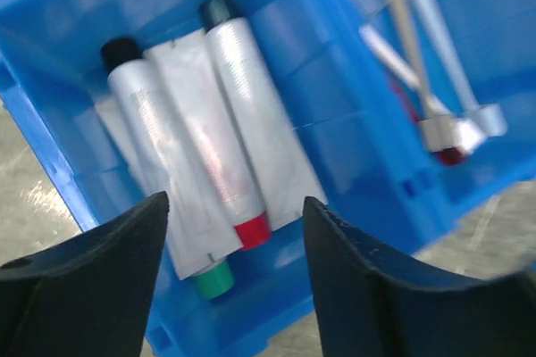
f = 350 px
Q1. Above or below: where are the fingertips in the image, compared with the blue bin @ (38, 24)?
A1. In the image, the fingertips are below the blue bin @ (38, 24).

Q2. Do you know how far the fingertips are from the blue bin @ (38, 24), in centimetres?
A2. The Euclidean distance from the gripper fingertips to the blue bin @ (38, 24) is 13.1 cm.

